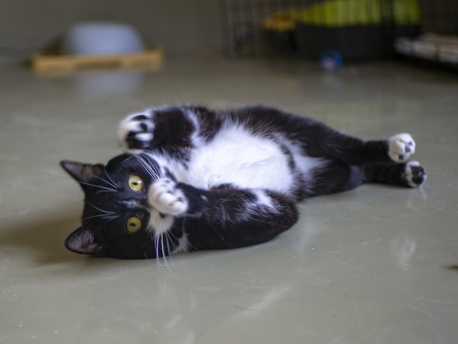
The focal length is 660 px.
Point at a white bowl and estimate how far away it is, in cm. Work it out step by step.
Position in the image: (103, 39)
Opposite edges: (64, 39), (142, 41)
Apparent span = sqrt((142 - 64)**2 + (41 - 39)**2) = 78 px
Real span ~ 24.1 cm
Distance = focal length * real span / apparent span = 660 * 24.1 / 78 = 203.9 cm
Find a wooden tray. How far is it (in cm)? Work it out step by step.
Position in the image: (97, 62)
Opposite edges: (32, 64), (163, 59)
Apparent span = sqrt((163 - 32)**2 + (64 - 59)**2) = 131 px
Real span ~ 39.6 cm
Distance = focal length * real span / apparent span = 660 * 39.6 / 131 = 199.5 cm
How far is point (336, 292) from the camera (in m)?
0.532
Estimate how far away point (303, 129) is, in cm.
70.7
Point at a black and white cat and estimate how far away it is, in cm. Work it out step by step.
Position in the image: (220, 179)
Opposite edges: (85, 202), (412, 147)
Apparent span = sqrt((412 - 85)**2 + (202 - 147)**2) = 332 px
Real span ~ 31.6 cm
Distance = focal length * real span / apparent span = 660 * 31.6 / 332 = 62.8 cm
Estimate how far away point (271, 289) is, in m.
0.542
